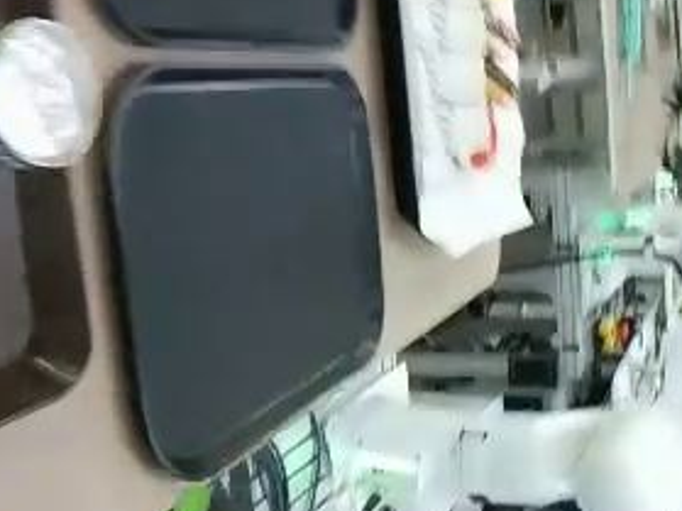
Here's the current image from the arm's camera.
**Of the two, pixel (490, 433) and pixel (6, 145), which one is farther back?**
Pixel (490, 433).

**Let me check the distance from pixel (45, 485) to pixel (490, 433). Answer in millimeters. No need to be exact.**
749 millimetres.

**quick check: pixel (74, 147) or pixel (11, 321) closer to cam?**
Pixel (74, 147).

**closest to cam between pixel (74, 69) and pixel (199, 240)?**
Pixel (74, 69).

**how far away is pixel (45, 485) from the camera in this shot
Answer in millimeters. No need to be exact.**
450 millimetres.

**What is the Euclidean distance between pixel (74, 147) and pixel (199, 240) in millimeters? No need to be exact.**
271 millimetres.

